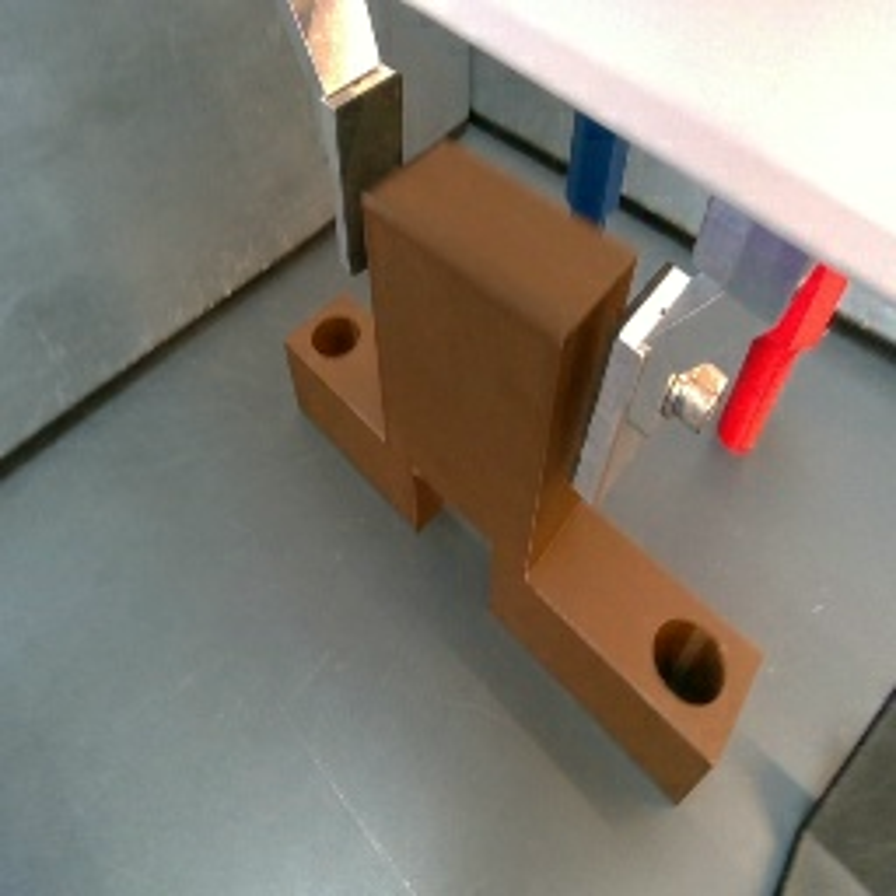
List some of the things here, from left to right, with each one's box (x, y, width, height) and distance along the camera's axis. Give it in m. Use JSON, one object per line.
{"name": "blue plastic part", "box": [567, 112, 59, 112], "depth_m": 0.214}
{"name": "red plastic part", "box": [718, 266, 129, 189], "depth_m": 0.175}

